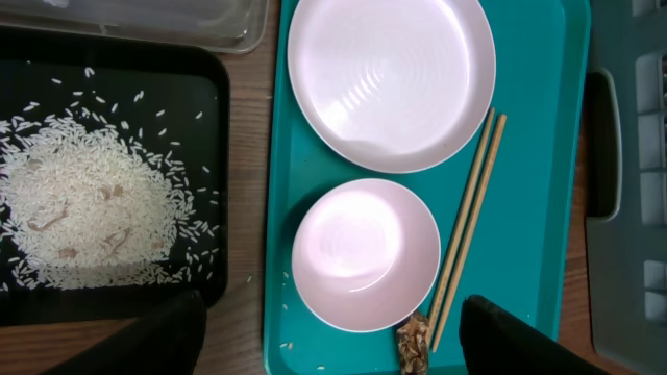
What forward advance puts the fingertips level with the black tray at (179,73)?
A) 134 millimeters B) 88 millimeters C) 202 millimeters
C)
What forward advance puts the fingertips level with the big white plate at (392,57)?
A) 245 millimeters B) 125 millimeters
A)
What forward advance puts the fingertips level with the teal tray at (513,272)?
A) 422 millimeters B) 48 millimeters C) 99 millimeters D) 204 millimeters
D)
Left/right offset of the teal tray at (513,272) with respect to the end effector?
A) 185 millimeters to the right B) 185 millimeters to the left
A)
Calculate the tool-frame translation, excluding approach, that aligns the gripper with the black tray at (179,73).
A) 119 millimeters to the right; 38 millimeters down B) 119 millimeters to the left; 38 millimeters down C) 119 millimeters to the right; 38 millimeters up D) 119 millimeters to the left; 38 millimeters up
D)
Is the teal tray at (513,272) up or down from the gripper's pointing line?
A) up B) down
B)
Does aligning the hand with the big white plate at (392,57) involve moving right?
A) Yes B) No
A)
